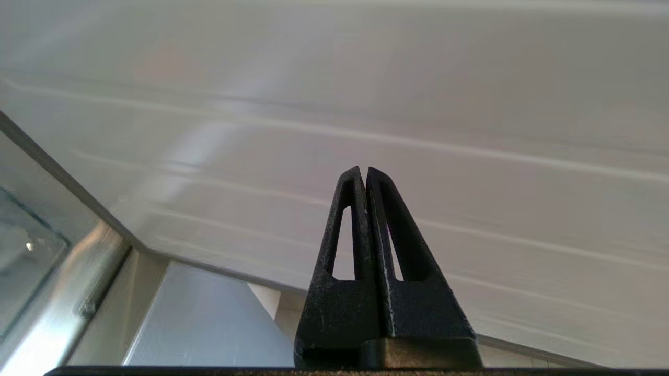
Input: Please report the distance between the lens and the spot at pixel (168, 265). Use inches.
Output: around 16.1 in
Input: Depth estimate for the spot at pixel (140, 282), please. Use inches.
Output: around 14.8 in
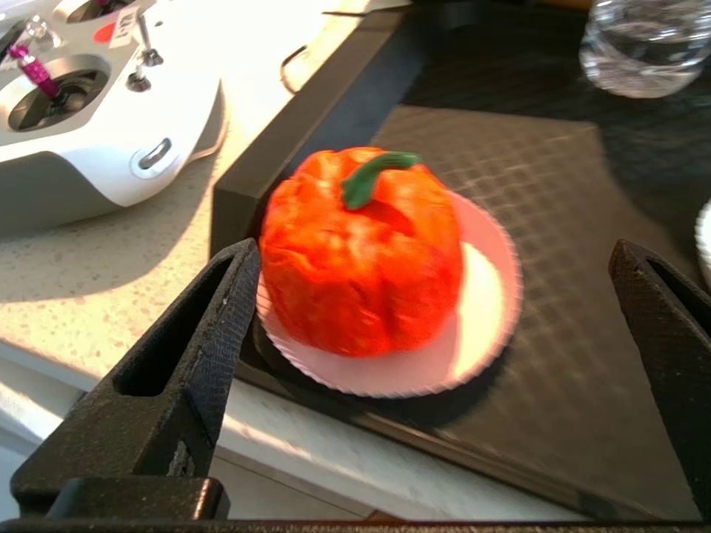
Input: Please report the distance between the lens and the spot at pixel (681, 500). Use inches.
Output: around 5.8 in
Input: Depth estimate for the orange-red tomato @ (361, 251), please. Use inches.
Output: around 5.9 in
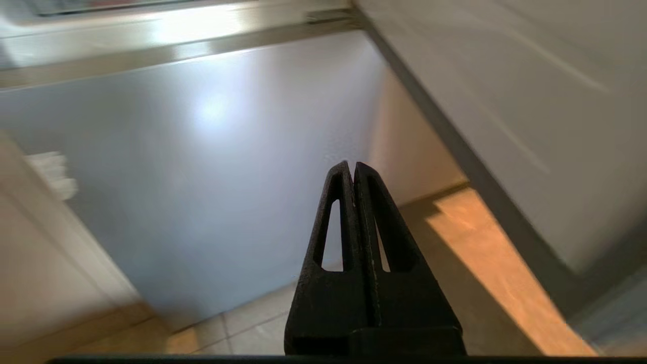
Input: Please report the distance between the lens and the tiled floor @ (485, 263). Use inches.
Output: around 43.8 in
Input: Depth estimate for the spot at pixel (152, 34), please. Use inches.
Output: around 19.3 in
